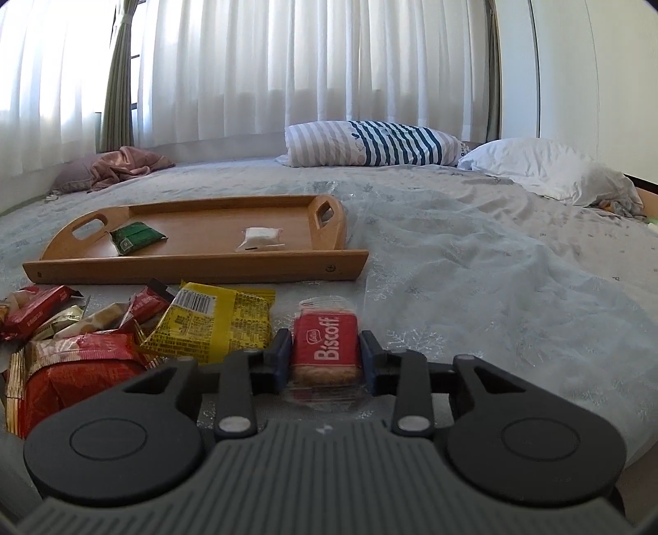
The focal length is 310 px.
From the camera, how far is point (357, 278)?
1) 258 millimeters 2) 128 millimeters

1) 258 millimeters

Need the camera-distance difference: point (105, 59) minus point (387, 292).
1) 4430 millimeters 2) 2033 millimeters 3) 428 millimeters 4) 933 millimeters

4) 933 millimeters

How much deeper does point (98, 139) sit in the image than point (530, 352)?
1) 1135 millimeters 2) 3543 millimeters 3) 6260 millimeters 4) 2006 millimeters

1) 1135 millimeters

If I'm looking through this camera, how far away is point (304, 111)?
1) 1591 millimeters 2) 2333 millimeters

1) 1591 millimeters

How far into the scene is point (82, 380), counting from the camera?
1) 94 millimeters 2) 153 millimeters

1) 94 millimeters

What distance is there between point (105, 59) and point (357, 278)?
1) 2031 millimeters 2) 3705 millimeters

1) 2031 millimeters

